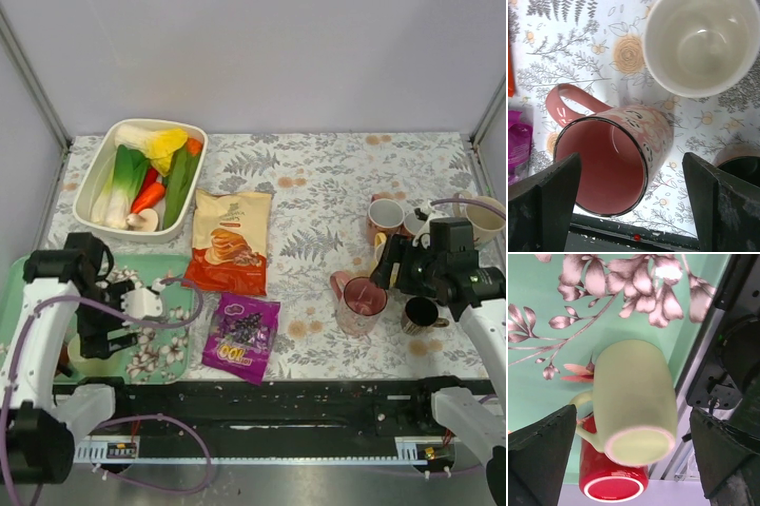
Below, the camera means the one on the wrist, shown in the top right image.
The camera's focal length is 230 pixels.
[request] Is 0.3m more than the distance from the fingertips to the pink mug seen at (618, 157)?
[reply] Yes.
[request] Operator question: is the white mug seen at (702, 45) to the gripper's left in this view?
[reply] No.
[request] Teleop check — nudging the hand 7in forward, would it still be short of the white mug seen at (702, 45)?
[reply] No.
